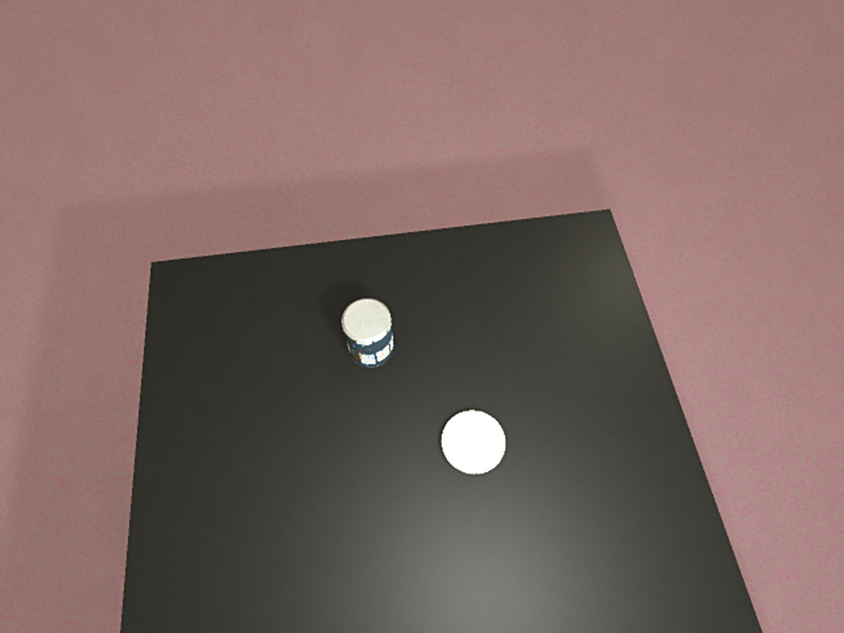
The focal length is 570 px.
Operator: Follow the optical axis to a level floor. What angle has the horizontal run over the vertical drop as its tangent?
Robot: 27°
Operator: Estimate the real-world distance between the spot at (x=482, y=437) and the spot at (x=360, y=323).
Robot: 25.7cm
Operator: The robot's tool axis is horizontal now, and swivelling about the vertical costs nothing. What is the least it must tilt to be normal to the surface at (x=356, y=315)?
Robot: 90°
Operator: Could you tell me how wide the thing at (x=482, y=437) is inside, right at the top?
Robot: 9.3cm
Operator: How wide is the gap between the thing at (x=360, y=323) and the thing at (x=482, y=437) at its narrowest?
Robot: 14.5cm
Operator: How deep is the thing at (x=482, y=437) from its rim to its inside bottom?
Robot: 1.4cm
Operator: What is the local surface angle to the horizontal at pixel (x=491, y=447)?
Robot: 0°
